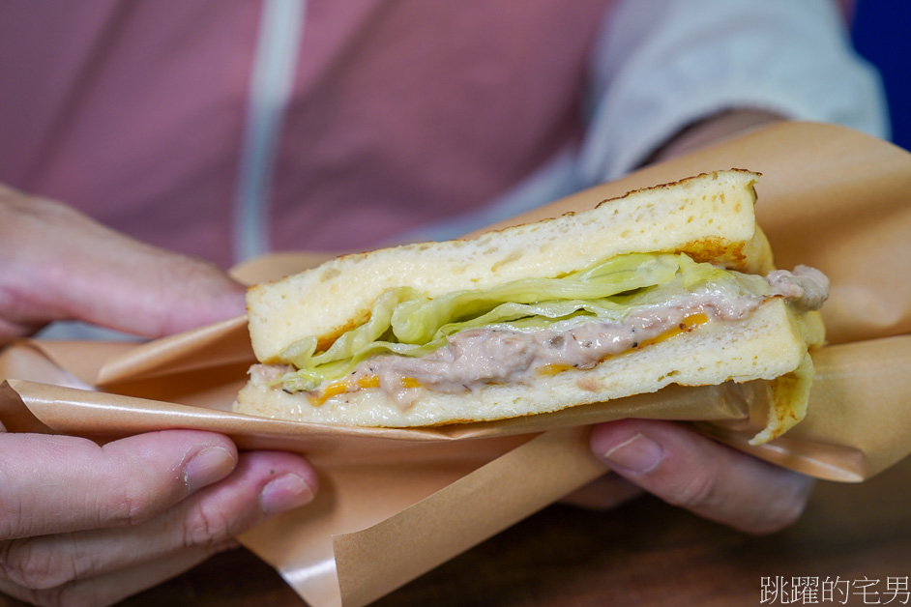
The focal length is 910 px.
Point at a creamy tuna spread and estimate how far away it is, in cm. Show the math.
Pixel: (557, 343)
Edge pixels: (263, 378), (828, 285)
Size in pixels = sqrt((828 - 263)^2 + (378 - 285)^2) = 573 px
Real size ≈ 11.7 cm
Depth = focal length * real size / size in pixels = 910 * 11.7 / 573 = 18.6 cm
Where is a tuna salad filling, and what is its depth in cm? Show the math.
Pixel: (532, 328)
Edge pixels: (261, 378), (822, 274)
Size in pixels = sqrt((822 - 261)^2 + (378 - 274)^2) = 571 px
Real size ≈ 11.8 cm
Depth = focal length * real size / size in pixels = 910 * 11.8 / 571 = 18.8 cm
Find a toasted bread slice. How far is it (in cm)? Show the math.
Pixel: (566, 390)
Edge pixels: (237, 409), (822, 336)
Size in pixels = sqrt((822 - 237)^2 + (409 - 336)^2) = 590 px
Real size ≈ 11.9 cm
Depth = focal length * real size / size in pixels = 910 * 11.9 / 590 = 18.4 cm
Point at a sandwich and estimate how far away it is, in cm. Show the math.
Pixel: (544, 319)
Edge pixels: (254, 353), (825, 280)
Size in pixels = sqrt((825 - 254)^2 + (353 - 280)^2) = 576 px
Real size ≈ 11.9 cm
Depth = focal length * real size / size in pixels = 910 * 11.9 / 576 = 18.8 cm
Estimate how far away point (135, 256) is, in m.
0.235
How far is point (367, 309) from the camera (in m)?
0.198
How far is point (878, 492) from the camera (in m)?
0.255
